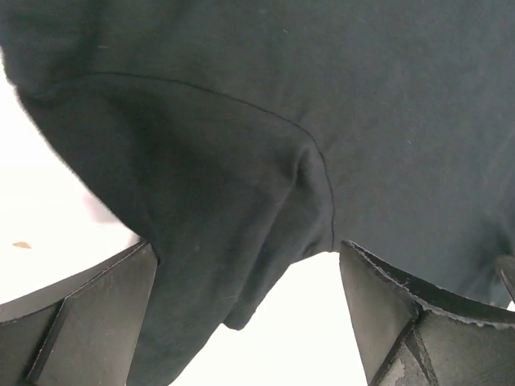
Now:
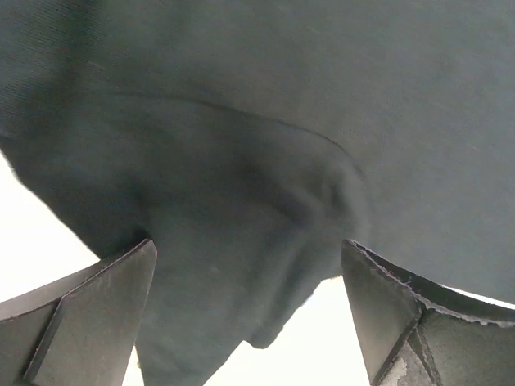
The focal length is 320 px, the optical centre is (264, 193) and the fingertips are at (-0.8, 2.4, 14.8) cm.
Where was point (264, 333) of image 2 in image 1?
[239, 314]
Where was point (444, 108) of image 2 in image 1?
[386, 106]
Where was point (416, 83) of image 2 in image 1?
[364, 83]
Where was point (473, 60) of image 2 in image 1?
[405, 68]
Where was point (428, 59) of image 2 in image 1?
[372, 64]
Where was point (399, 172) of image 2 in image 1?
[352, 159]
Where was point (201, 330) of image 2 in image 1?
[183, 309]
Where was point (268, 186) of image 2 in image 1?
[247, 167]
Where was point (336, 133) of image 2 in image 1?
[304, 121]
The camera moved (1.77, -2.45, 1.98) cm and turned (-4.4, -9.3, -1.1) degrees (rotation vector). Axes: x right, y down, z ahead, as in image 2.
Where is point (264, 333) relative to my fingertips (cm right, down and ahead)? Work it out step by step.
In image 1: (239, 314)
Lens distortion: small
Corrected for the turn = (239, 314) rotated by (4.4, 9.3, 1.1) degrees = (289, 287)
Parallax in y = 287 - 333 = -46 px
Pixels from centre = 287 - 193 = 94 px
Depth = (focal length · move down - pixels from centre · move ahead) / parallax = (320 · (-2.45) - 94 · 1.98) / (-46) = (-784 - 186.12) / (-46) = -970.12 / (-46) = 21.1 cm
Right of the camera = (x - centre x) · depth / focal length = (264 - 264) · 21.1 / 320 = 0.0 cm
Down from the camera = (y - centre y) · depth / focal length = (333 - 193) · 21.1 / 320 = 9.2 cm
From the fingertips = (right, down, depth) - fingertips = (0.0, 9.2, 21.1) - (-0.8, 2.4, 14.8) = (0.8, 6.8, 6.3) cm
Between the fingers? no
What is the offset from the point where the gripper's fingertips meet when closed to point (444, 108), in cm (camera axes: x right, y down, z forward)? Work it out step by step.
In image 1: (386, 106)
Lens distortion: small
Corrected for the turn = (386, 106) rotated by (4.4, 9.3, 1.1) degrees = (456, 74)
Parallax in y = 74 - 108 = -34 px
Pixels from centre = 74 - 193 = -119 px
Depth = (focal length · move down - pixels from centre · move ahead) / parallax = (320 · (-2.45) - (-119) · 1.98) / (-34) = (-784 - (-235.62)) / (-34) = -548.38 / (-34) = 16.1 cm
Right of the camera = (x - centre x) · depth / focal length = (444 - 264) · 16.1 / 320 = 9.1 cm
Down from the camera = (y - centre y) · depth / focal length = (108 - 193) · 16.1 / 320 = -4.3 cm
From the fingertips = (right, down, depth) - fingertips = (9.1, -4.3, 16.1) - (-0.8, 2.4, 14.8) = (9.9, -6.7, 1.3) cm
Between the fingers? no
